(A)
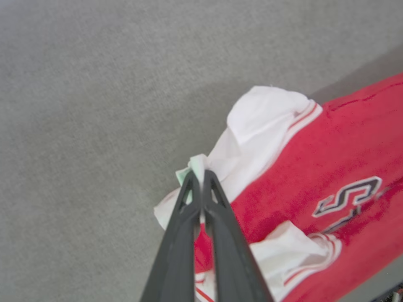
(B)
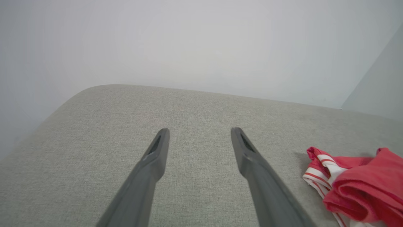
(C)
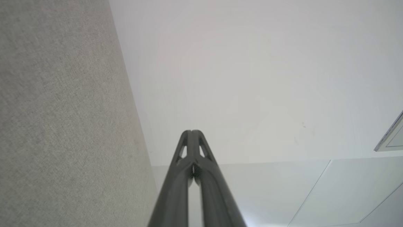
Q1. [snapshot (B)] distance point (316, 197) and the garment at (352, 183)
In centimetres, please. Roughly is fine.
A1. 6 cm

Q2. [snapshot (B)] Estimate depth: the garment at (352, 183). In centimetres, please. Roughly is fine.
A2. 16 cm

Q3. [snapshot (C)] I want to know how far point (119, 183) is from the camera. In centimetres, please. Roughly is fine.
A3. 31 cm

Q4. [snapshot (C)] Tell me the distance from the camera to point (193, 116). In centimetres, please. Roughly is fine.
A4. 62 cm

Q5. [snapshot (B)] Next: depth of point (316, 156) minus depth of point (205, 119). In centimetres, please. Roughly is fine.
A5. -9 cm

